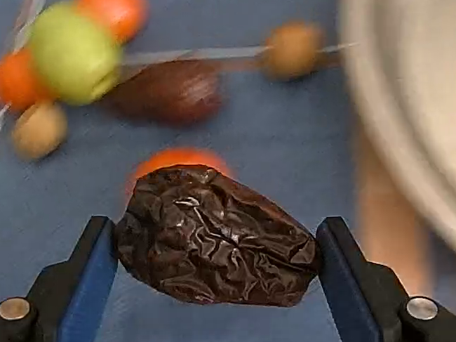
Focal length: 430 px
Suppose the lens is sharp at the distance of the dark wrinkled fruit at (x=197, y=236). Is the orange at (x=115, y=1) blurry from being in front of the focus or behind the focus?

behind the focus

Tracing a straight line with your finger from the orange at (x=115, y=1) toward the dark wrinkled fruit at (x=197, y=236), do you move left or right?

right

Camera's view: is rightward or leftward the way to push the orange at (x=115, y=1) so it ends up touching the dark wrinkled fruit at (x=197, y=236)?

rightward

